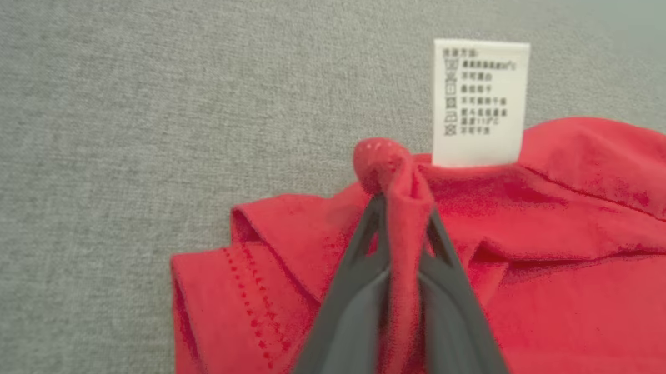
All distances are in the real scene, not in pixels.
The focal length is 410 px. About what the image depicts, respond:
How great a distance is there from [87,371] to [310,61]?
127mm

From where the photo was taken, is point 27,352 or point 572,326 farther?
point 572,326

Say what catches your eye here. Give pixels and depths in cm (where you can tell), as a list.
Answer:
- garment (603, 313): 14.3 cm
- white care label (482, 100)

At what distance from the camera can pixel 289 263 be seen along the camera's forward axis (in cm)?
11.5

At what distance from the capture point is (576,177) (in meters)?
0.156

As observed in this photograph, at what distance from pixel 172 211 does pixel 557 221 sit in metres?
0.136

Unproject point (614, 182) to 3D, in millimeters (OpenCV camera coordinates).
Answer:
(120, -2, 159)

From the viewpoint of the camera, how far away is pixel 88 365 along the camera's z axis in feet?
0.324

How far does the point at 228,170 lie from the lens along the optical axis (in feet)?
0.436

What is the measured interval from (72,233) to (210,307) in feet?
0.132

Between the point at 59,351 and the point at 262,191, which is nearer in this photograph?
the point at 59,351

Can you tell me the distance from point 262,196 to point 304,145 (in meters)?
0.026

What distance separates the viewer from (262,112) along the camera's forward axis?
5.86 inches

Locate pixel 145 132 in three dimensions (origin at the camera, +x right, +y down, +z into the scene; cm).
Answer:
(-5.7, -1.7, 13.2)

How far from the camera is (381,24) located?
0.200 m

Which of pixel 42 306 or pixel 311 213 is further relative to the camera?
pixel 311 213

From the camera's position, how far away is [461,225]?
137 mm

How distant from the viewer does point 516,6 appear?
0.268 meters
